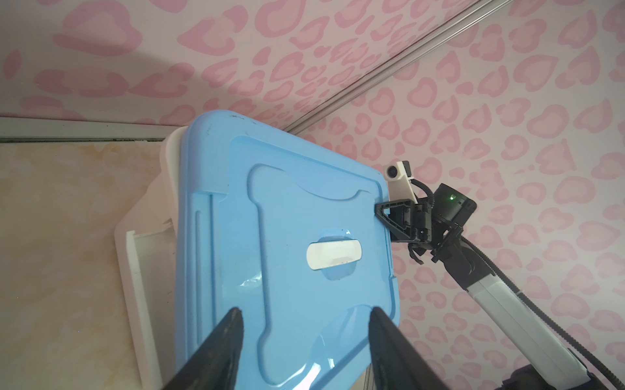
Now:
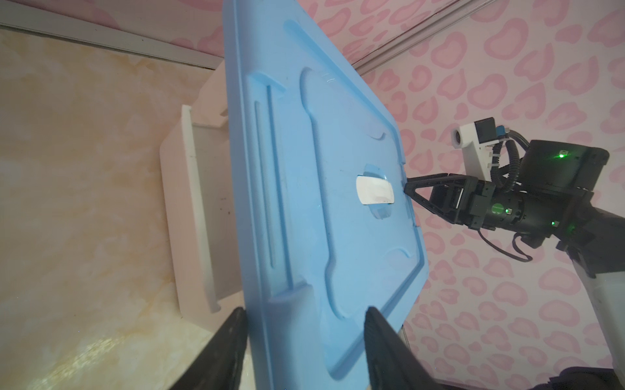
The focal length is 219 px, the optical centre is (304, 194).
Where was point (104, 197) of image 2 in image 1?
[71, 276]
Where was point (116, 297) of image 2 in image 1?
[81, 371]
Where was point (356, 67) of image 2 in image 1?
[309, 117]
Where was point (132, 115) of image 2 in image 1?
[97, 196]
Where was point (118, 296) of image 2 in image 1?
[83, 369]
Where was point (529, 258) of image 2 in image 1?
hidden
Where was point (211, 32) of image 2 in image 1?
[171, 111]
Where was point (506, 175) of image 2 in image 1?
[428, 206]
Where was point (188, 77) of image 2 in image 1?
[150, 152]
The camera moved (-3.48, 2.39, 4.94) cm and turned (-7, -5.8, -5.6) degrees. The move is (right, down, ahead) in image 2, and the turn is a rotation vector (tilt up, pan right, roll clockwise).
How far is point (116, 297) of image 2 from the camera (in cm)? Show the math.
Match in image 1: (81, 371)
Lens distortion: small, but non-square pixels can throw off triangulation
Estimated depth ≈ 18.7 cm
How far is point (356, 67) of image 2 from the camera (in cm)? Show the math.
Match in image 1: (309, 117)
Lens distortion: small, but non-square pixels can throw off triangulation
Estimated depth ≈ 60.9 cm
